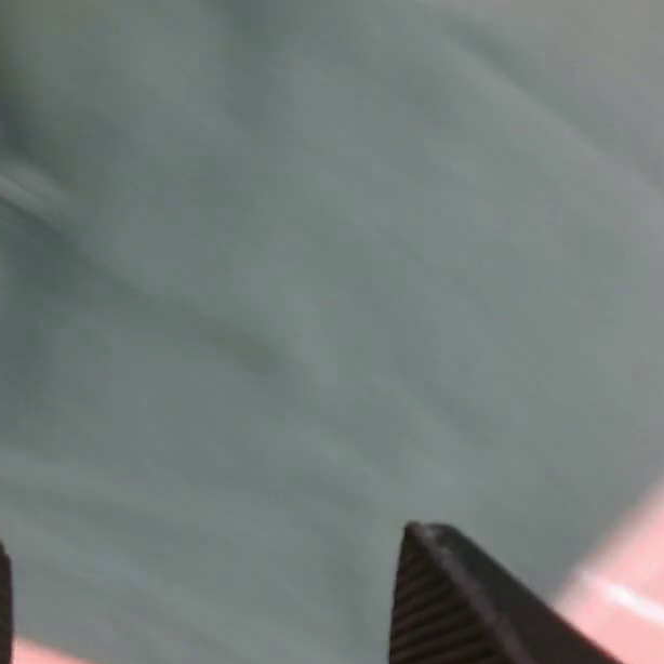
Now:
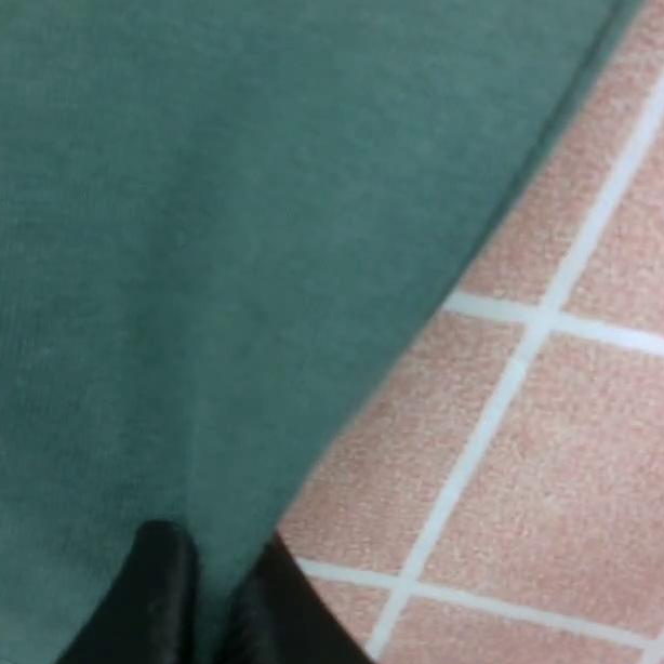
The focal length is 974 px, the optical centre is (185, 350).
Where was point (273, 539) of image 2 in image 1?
on the gripper
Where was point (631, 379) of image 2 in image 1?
out of view
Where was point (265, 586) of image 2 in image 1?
on the gripper
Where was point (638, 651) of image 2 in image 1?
out of view
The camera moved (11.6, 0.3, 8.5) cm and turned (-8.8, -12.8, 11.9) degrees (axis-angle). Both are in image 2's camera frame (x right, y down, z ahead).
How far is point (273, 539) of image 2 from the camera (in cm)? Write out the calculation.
In image 1: it moves with the camera, so can't triangulate
Depth ~ 10.9 cm
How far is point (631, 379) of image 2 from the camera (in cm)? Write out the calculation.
In image 1: out of view, so can't triangulate
Depth ~ 12.0 cm
